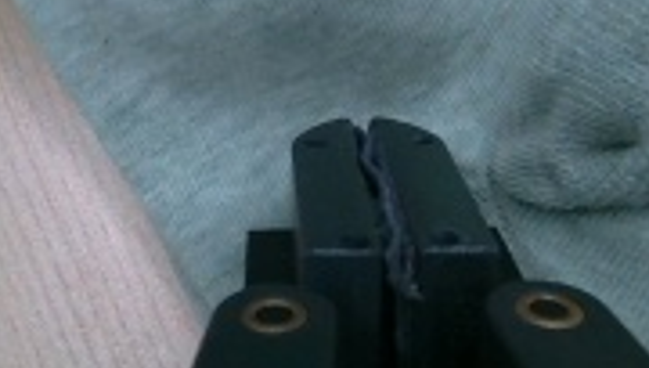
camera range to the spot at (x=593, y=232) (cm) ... 9.8
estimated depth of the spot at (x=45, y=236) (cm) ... 12.0
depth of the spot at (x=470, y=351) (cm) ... 7.2
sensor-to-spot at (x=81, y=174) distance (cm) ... 12.2
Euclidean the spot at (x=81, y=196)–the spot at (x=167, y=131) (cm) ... 1.8
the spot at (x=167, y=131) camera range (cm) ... 11.8
